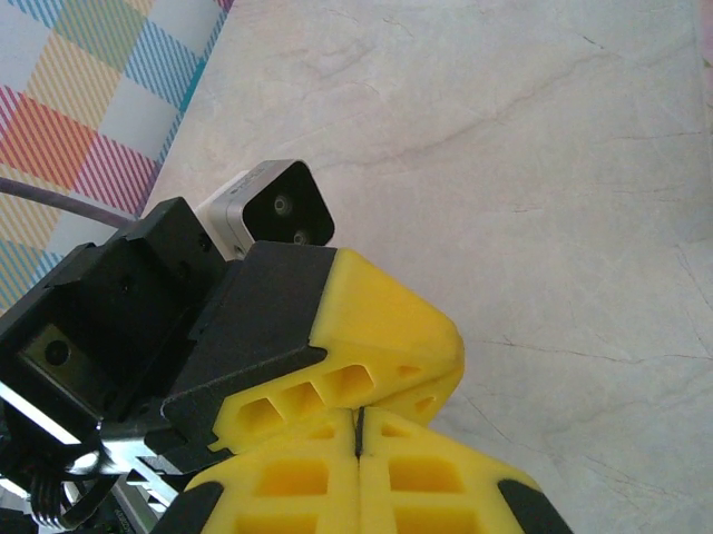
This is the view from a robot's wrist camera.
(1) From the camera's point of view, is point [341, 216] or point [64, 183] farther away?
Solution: point [64, 183]
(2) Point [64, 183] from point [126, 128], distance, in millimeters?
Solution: 114
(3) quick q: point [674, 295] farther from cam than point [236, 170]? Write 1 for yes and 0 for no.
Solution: 0
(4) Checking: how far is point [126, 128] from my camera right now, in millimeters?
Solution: 620
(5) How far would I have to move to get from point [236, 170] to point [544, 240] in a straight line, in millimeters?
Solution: 342
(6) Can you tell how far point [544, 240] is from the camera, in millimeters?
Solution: 248
